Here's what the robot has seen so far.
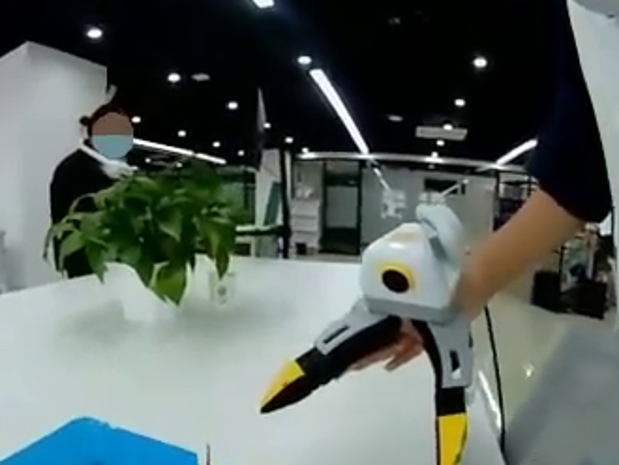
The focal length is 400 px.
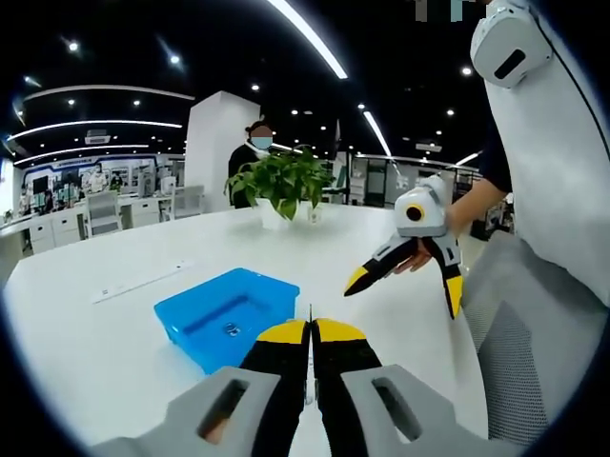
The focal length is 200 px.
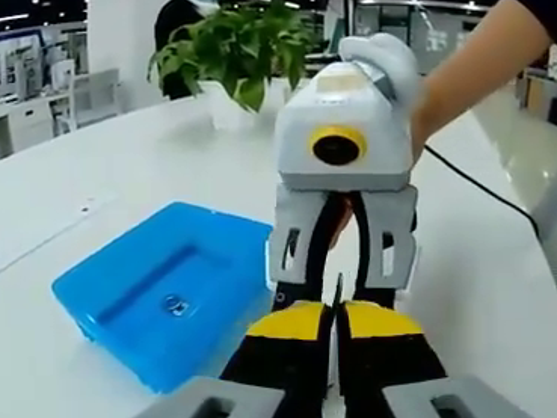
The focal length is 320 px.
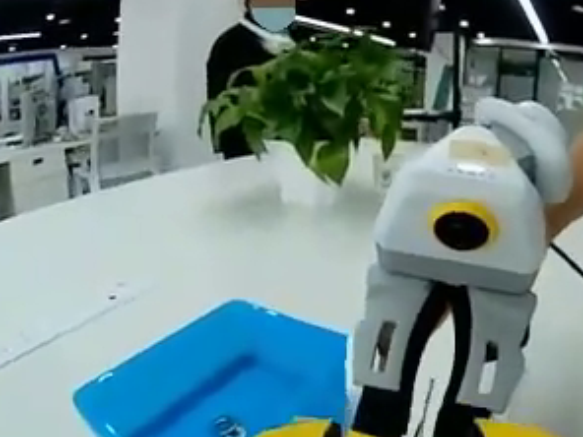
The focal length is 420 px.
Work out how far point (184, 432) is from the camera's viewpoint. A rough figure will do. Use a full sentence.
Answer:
In this image, the depth of point (184, 432) is roughly 0.26 meters.
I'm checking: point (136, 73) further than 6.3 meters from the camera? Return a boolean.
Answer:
false
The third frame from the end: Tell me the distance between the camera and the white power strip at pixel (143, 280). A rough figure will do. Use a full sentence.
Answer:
The camera depth at the white power strip at pixel (143, 280) is 0.30 meters.
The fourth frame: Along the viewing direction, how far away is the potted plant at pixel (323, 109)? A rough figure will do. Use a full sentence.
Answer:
The camera sees the potted plant at pixel (323, 109) at a depth of 0.68 meters.
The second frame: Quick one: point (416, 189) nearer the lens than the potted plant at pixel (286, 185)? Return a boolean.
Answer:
true
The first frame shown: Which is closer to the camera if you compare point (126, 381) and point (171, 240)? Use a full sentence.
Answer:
Of point (126, 381) and point (171, 240), the camera is closer to point (126, 381).
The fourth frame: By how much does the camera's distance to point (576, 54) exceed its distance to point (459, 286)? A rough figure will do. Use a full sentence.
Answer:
Behind point (459, 286), at a greater camera distance, sits point (576, 54), by 4.10 meters.
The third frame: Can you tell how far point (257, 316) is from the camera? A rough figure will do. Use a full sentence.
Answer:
From where the picture was taken, point (257, 316) is about 0.25 meters away.
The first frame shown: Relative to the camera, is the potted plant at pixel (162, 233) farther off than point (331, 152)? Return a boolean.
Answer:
false
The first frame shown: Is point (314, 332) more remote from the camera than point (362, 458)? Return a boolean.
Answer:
true
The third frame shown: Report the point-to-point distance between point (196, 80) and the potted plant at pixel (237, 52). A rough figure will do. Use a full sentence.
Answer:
The Euclidean distance from point (196, 80) to the potted plant at pixel (237, 52) measures 0.13 meters.
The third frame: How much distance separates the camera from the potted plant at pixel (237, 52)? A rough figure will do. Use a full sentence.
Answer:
The camera sees the potted plant at pixel (237, 52) at a depth of 0.61 meters.
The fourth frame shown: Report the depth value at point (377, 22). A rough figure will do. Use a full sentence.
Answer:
Point (377, 22) has a depth from the camera of 5.16 meters.
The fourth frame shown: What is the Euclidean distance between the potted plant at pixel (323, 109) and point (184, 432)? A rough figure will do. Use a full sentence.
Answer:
The segment joining the potted plant at pixel (323, 109) and point (184, 432) has a length of 0.55 meters.
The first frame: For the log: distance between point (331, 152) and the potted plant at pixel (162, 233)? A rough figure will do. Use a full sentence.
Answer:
In the real scene, point (331, 152) and the potted plant at pixel (162, 233) are separated by 5.69 meters, point to point.
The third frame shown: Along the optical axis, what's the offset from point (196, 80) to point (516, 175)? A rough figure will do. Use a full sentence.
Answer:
Compared with point (196, 80), point (516, 175) is farther from the lens by 1.74 meters.
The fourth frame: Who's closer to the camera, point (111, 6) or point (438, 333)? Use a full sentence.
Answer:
Between point (111, 6) and point (438, 333), the one that comes first in depth is point (438, 333).
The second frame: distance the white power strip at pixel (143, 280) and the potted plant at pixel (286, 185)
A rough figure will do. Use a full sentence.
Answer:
The direct distance between the white power strip at pixel (143, 280) and the potted plant at pixel (286, 185) works out to 0.53 meters.
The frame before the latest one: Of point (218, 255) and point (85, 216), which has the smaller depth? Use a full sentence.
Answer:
Of the two, point (218, 255) and point (85, 216), the one nearest the camera is point (218, 255).
